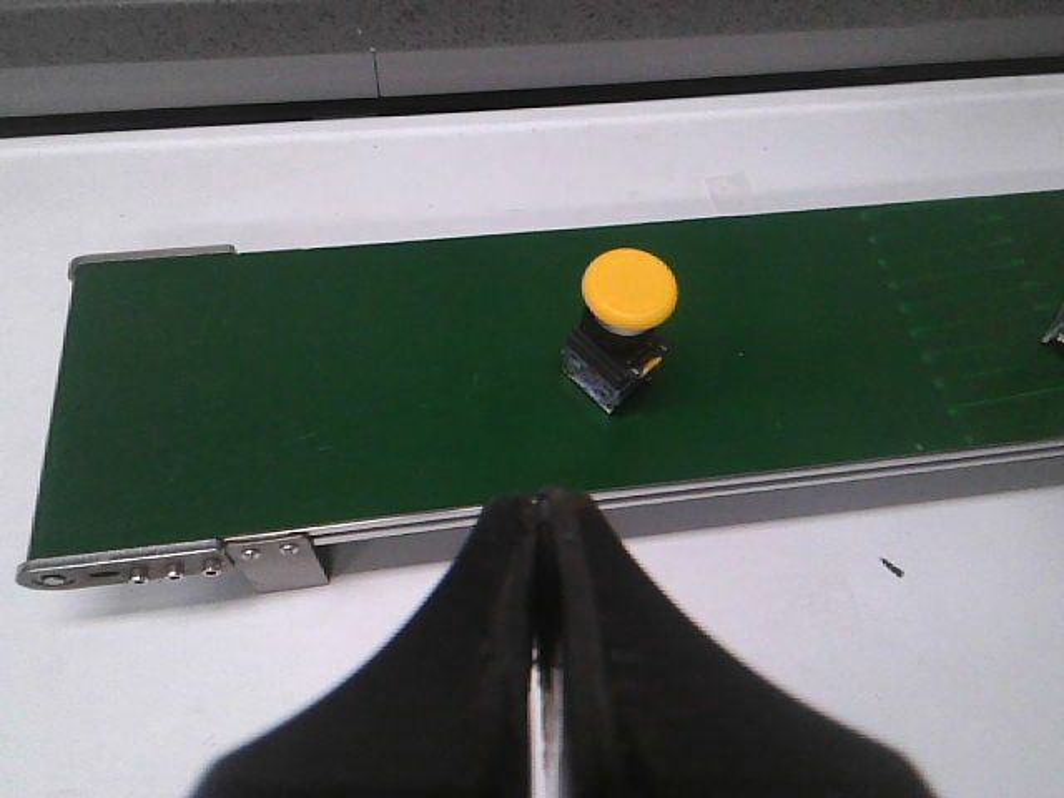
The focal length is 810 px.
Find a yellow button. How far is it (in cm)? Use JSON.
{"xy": [629, 286], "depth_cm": 30.8}
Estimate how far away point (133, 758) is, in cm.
35.3
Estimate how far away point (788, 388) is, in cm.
38.8
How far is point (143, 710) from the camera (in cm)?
36.3
